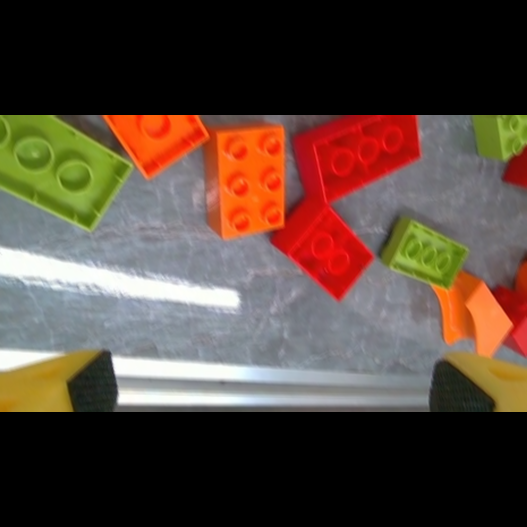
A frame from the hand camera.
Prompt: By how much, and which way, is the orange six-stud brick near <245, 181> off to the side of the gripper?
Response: Left: 0.5 inches.

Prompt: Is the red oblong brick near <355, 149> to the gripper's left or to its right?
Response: Right.

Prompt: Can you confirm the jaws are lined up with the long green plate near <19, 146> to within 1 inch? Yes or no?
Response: No.

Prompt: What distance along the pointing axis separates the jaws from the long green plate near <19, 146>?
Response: 3.1 inches.

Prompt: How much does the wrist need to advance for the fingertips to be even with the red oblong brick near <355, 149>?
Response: 5.5 inches.

